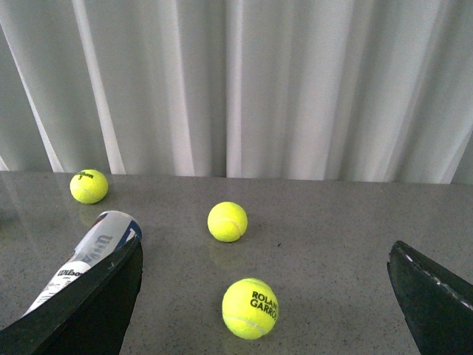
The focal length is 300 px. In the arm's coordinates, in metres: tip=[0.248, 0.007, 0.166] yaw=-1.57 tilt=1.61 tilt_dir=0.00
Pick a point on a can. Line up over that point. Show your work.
Can: at (91, 251)
Going straight down, the gripper lands: below the picture
Gap right in the picture ≈ -0.195 m
Gap up in the picture ≈ 0.205 m
Picture right, in the arm's axes = (cos(yaw), sin(yaw)) = (cos(-1.57), sin(-1.57)) = (0.001, -1.000)
Picture up, in the arm's axes = (-sin(yaw), cos(yaw)) = (1.000, 0.001)
Move = gap right · picture right + gap up · picture up = -0.195 · (0.001, -1.000) + 0.205 · (1.000, 0.001) = (0.205, 0.195) m
Goal = tip + move = (0.248, 0.007) + (0.205, 0.195) = (0.453, 0.202) m
Distance to move = √(0.205² + 0.195²) = 0.283 m
Lined up before the move (within 0.02 m)? 0.283 ≥ 0.02, so no
